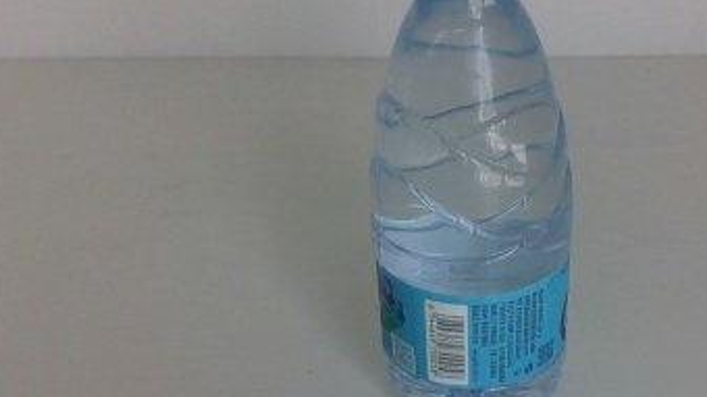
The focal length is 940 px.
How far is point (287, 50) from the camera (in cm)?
61.9
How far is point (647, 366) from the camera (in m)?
0.357
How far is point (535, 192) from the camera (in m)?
0.277
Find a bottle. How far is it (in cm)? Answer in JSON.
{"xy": [473, 171], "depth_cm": 26.7}
